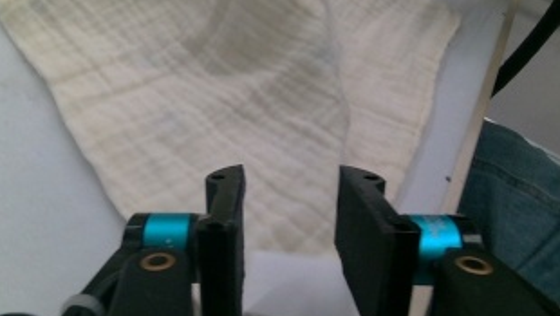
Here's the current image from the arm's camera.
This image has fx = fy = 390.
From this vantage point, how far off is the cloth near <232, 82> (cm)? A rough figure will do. Around 21 cm.
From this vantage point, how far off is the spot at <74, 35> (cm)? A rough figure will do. Around 22 cm.
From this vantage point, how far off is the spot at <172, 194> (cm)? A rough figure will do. Around 16 cm.
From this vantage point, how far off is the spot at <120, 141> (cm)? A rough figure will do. Around 18 cm.
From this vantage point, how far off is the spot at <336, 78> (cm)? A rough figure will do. Around 20 cm.
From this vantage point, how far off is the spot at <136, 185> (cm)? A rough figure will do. Around 16 cm.
